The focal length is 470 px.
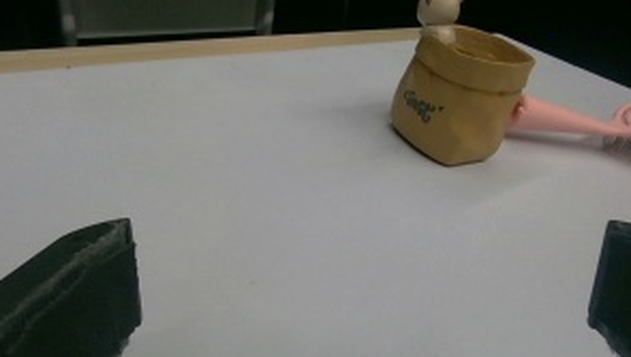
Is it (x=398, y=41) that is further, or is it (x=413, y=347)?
(x=398, y=41)

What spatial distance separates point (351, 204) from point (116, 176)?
0.133 m

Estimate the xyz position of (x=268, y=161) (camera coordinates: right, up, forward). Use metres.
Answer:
(-0.030, 0.011, 0.296)

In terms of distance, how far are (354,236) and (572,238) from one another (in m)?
0.143

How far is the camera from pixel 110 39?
5.307 ft

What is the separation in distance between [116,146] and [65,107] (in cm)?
5.8

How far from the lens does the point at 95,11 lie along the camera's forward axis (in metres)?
1.536

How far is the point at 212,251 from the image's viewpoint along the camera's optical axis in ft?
0.728

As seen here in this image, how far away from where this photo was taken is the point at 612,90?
21.89 inches

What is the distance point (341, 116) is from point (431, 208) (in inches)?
4.64

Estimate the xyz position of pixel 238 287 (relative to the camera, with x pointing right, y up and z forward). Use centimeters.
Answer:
(-3.4, -4.9, 20.6)

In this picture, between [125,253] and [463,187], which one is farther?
[463,187]

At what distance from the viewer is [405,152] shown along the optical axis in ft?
1.103

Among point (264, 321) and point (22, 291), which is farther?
point (264, 321)

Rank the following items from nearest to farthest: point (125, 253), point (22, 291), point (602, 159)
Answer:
1. point (22, 291)
2. point (125, 253)
3. point (602, 159)

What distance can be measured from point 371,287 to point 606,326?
14.2 centimetres

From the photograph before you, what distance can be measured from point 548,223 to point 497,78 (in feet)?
0.322

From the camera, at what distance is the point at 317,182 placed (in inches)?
11.21

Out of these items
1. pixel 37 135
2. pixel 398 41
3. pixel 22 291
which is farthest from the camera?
pixel 398 41

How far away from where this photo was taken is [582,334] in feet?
0.710

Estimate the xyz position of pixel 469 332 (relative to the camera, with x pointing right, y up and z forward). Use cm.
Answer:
(7.0, -7.0, 20.6)

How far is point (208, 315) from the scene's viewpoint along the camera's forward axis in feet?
0.627

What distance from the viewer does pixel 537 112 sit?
0.373 meters
